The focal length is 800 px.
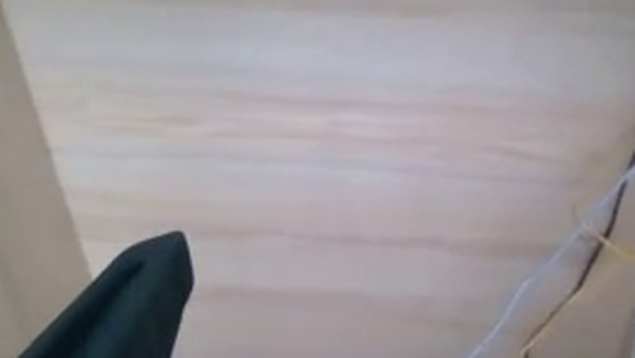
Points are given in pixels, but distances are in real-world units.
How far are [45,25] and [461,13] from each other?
0.418 m

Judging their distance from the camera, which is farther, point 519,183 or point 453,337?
point 453,337

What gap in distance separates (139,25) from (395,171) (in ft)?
1.026

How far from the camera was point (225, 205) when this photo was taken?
1.014 metres

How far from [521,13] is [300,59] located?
0.765ft

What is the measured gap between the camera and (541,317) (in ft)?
3.539

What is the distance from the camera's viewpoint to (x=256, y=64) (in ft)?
2.916

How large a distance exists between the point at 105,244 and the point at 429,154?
43.5 cm

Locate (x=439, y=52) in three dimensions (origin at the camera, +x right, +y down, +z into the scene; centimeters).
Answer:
(12.6, -12.9, 85.7)

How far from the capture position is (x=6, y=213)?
0.886 meters

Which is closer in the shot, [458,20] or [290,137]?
[458,20]

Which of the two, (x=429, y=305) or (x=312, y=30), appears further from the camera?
(x=429, y=305)

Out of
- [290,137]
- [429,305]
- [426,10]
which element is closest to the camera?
[426,10]

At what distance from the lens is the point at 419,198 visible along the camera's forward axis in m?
0.975

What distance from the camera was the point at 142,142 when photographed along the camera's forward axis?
3.165 ft

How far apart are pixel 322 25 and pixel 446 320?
463 millimetres

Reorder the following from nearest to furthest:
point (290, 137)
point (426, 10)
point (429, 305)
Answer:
point (426, 10) < point (290, 137) < point (429, 305)

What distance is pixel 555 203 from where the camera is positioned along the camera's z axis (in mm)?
958

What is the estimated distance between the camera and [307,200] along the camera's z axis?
0.996m

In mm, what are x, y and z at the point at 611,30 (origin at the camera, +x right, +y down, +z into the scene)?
(298, -151, 815)

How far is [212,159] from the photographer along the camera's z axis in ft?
3.192

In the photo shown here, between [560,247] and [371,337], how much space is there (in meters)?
0.308

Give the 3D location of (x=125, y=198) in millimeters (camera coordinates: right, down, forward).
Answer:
(-229, 29, 1020)
